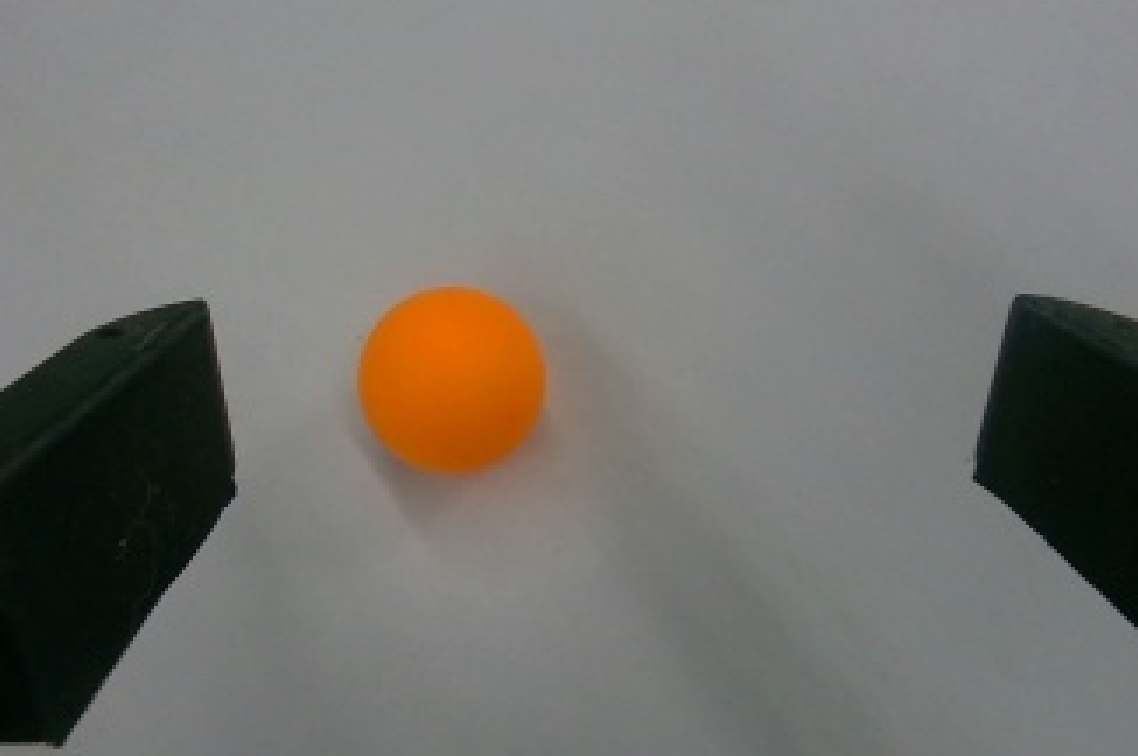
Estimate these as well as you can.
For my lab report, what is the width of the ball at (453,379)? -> approx. 3.8cm
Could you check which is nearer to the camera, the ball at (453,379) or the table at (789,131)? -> the ball
